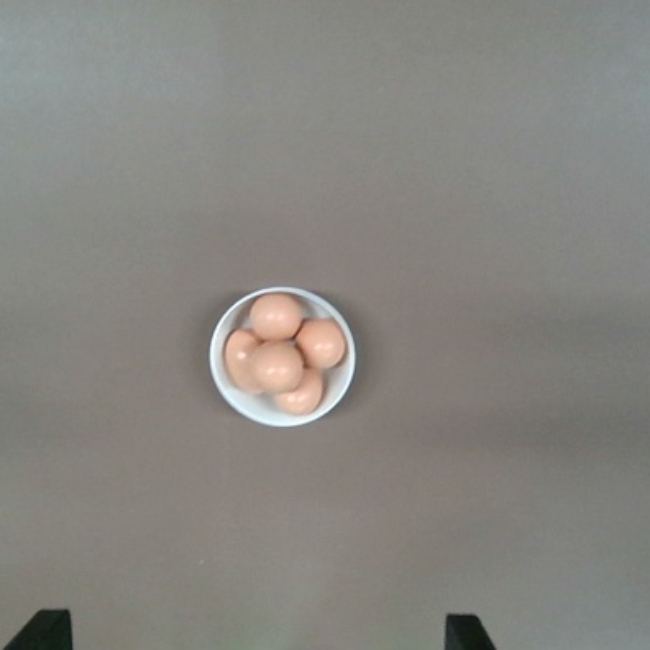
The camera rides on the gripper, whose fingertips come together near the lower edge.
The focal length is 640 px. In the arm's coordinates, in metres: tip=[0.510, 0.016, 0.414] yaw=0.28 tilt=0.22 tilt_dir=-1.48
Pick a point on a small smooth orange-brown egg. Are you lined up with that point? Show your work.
Small smooth orange-brown egg: at (322, 340)
Going straight down, the gripper lands at: (308, 310)
Error right in the picture ≈ 0.012 m
Error up in the picture ≈ -0.017 m
Picture right, in the arm's axes = (cos(yaw), sin(yaw)) = (cos(0.28), sin(0.28)) = (0.961, 0.276)
Picture up, in the arm's axes = (-sin(yaw), cos(yaw)) = (-0.276, 0.961)
Move = error right * picture right + error up * picture up = 0.012 * (0.961, 0.276) + (-0.017) * (-0.276, 0.961) = (0.016, -0.013) m
New position = tip + move = (0.510, 0.016) + (0.016, -0.013) = (0.526, 0.003) m
Length of the move = sqrt(0.016^2 + (-0.013)^2) = 0.021 m
Lined up (within 0.02 m)? 0.021 >= 0.02, so no
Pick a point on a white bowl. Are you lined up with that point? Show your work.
White bowl: at (260, 409)
Going straight down, the gripper lands at: (308, 310)
Error right in the picture ≈ -0.042 m
Error up in the picture ≈ -0.082 m
Picture right, in the arm's axes = (cos(yaw), sin(yaw)) = (cos(0.28), sin(0.28)) = (0.961, 0.276)
Picture up, in the arm's axes = (-sin(yaw), cos(yaw)) = (-0.276, 0.961)
Move = error right * picture right + error up * picture up = -0.042 * (0.961, 0.276) + (-0.082) * (-0.276, 0.961) = (-0.018, -0.090) m
New position = tip + move = (0.510, 0.016) + (-0.018, -0.090) = (0.492, -0.074) m
Length of the move = sqrt((-0.018)^2 + (-0.090)^2) = 0.092 m
Lined up (within 0.02 m)? 0.092 >= 0.02, so no
